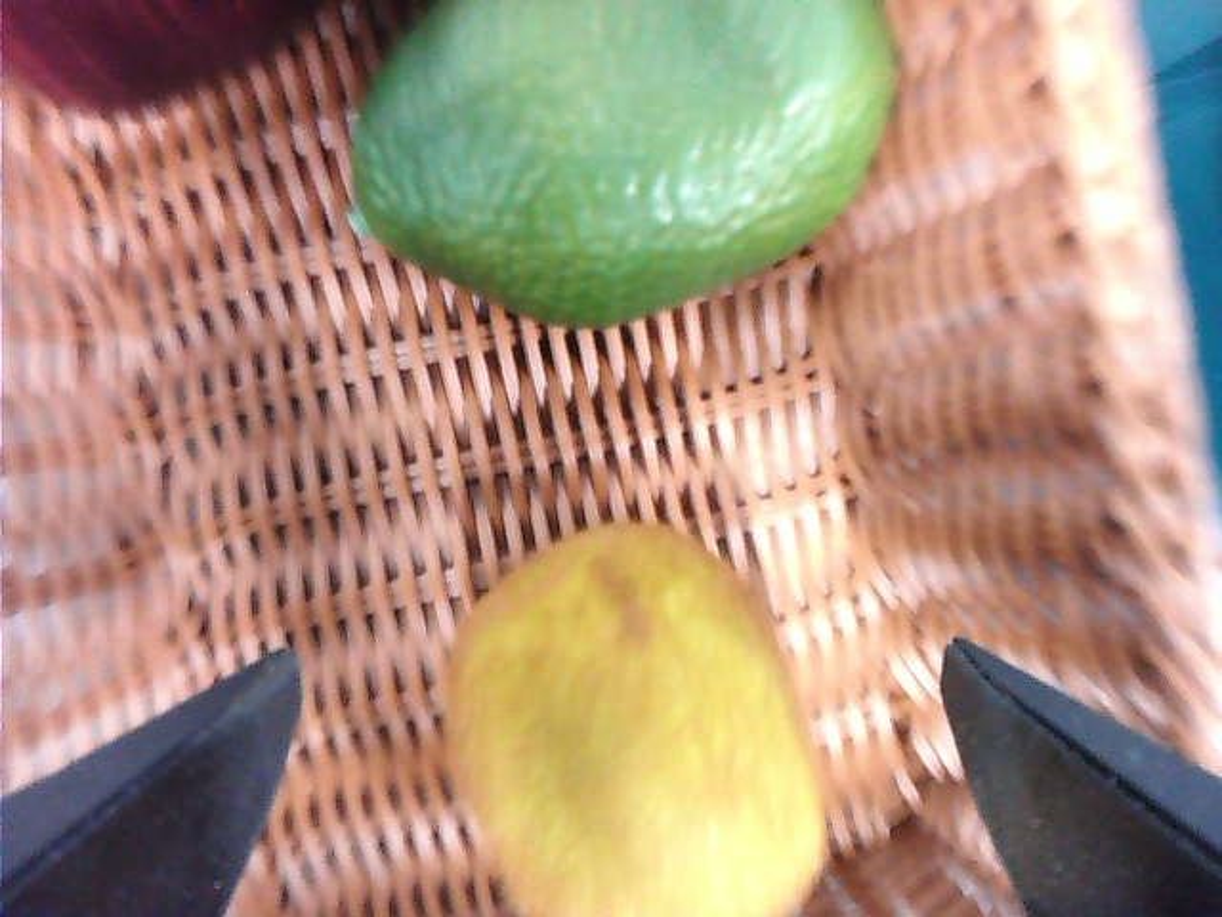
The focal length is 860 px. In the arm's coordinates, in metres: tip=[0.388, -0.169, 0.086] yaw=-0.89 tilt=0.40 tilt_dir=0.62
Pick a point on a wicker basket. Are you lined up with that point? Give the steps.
Wicker basket: pixel (277, 438)
Spot straight below the gripper: (631, 662)
Offset right in the image: about -0.068 m
Offset up in the image: about 0.037 m
Image right, in the arm's axes = (cos(yaw), sin(yaw)) = (cos(-0.89), sin(-0.89)) = (0.629, -0.777)
Image up, in the arm's axes = (-sin(yaw), cos(yaw)) = (0.777, 0.629)
Move = offset right * image right + offset up * image up = -0.068 * (0.629, -0.777) + 0.037 * (0.777, 0.629) = (-0.014, 0.076) m
Target = tip + move = (0.388, -0.169) + (-0.014, 0.076) = (0.374, -0.093) m
Length of the move = sqrt((-0.014)^2 + 0.076^2) = 0.077 m
Lined up (within 0.02 m)? 0.077 >= 0.02, so no
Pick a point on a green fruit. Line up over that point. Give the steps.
Green fruit: pixel (592, 161)
Spot straight below the gripper: (631, 662)
Offset right in the image: about -0.005 m
Offset up in the image: about 0.072 m
Image right, in the arm's axes = (cos(yaw), sin(yaw)) = (cos(-0.89), sin(-0.89)) = (0.629, -0.777)
Image up, in the arm's axes = (-sin(yaw), cos(yaw)) = (0.777, 0.629)
Move = offset right * image right + offset up * image up = -0.005 * (0.629, -0.777) + 0.072 * (0.777, 0.629) = (0.053, 0.049) m
Target = tip + move = (0.388, -0.169) + (0.053, 0.049) = (0.441, -0.120) m
Length of the move = sqrt(0.053^2 + 0.049^2) = 0.072 m
Lined up before moving (within 0.02 m)? 0.072 >= 0.02, so no
